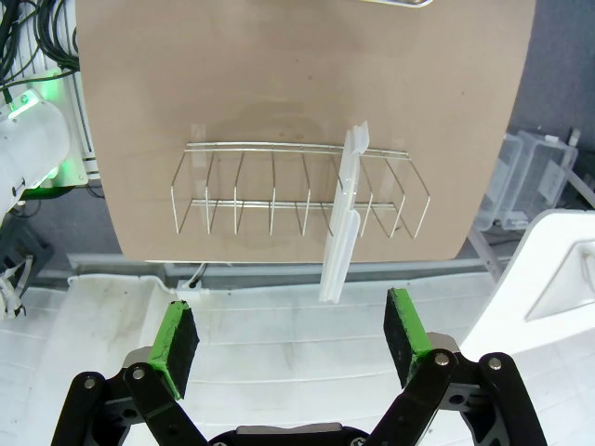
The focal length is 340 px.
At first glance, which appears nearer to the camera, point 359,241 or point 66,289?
point 359,241

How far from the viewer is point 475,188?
49.4 centimetres

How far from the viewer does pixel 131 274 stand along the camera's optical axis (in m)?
1.76

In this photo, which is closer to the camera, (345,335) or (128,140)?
(128,140)

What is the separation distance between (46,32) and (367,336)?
5.552 feet

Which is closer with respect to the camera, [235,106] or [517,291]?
[235,106]

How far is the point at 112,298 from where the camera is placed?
63.10 inches

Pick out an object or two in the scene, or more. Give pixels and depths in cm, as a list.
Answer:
- rack (297, 195): 48.1 cm
- standing lid (342, 218): 30.9 cm

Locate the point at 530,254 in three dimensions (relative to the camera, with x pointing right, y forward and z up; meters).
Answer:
(0.507, 0.617, -0.054)

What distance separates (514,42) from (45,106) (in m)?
0.76

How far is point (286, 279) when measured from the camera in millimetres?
1879

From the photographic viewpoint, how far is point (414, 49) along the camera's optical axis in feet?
1.18

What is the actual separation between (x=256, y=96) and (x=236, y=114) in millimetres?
35

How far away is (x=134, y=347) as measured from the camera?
139.0cm

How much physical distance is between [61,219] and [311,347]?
147.7 centimetres

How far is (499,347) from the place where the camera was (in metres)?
0.88

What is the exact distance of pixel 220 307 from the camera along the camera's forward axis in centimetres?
171.6

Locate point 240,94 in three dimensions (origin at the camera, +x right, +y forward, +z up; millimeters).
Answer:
(-70, 385, 164)
